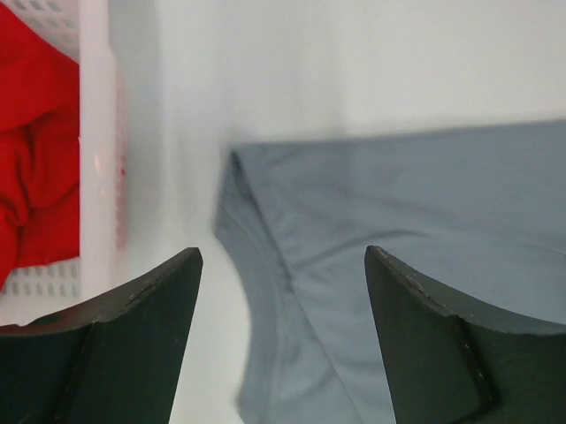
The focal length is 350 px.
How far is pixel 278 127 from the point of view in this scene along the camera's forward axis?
263mm

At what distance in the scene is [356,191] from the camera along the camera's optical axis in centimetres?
26.3

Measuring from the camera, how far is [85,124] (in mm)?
172

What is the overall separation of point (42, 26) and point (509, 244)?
1.215 ft

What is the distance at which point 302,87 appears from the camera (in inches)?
10.34

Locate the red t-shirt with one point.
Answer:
(35, 168)

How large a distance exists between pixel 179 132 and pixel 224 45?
76mm

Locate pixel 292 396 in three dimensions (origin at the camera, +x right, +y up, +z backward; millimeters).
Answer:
(4, -146, -268)

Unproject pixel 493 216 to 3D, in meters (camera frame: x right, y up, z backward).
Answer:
(0.161, -0.003, -0.263)

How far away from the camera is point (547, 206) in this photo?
262 millimetres

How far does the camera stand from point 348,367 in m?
0.266

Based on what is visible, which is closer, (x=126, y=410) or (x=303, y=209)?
(x=126, y=410)

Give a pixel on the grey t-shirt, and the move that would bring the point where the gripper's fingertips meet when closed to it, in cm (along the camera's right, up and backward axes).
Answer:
[398, 230], offset (8.9, 0.5, -11.6)

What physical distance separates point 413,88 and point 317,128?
3.19 inches

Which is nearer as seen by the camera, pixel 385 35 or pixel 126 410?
pixel 126 410

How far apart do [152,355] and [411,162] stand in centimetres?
22.9

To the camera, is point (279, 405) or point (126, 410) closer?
point (126, 410)

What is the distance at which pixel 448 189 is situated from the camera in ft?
0.861

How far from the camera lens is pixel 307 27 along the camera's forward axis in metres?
0.262
